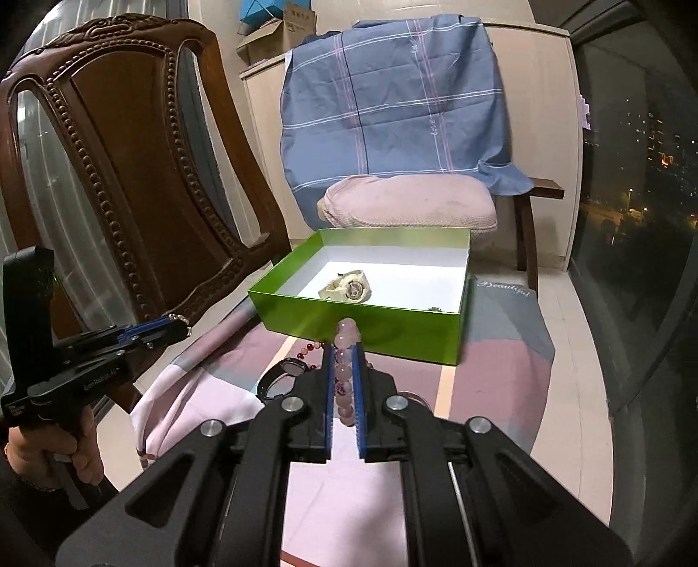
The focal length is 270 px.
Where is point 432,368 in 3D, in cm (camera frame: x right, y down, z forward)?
(9.5, 9.2, 27.1)

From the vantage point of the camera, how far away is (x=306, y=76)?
3.001ft

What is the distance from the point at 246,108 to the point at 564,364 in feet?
5.92

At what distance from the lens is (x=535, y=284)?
81.7 centimetres

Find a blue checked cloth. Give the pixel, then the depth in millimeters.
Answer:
[393,105], 876 millimeters

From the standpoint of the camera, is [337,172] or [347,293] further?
[337,172]

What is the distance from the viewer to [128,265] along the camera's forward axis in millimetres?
251

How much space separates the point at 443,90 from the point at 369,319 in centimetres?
97.6

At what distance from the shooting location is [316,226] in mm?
1098

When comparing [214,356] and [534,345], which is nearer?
[534,345]

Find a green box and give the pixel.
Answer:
(361,322)

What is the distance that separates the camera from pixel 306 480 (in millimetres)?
189

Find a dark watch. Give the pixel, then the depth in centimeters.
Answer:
(277,374), 30.2 centimeters

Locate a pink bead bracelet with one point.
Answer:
(345,371)

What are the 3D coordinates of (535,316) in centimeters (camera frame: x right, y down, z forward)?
(26.1, 4.5, 29.9)

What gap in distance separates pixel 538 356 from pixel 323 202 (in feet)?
1.71

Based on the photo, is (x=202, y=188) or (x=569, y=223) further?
(x=569, y=223)

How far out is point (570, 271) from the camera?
92.3 cm

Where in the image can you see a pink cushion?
(410, 205)

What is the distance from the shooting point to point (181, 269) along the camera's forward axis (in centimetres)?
32.1

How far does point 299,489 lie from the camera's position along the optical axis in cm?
18.3

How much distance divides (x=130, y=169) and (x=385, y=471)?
44.4 cm

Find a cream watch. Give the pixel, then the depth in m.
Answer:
[348,288], 0.382 m
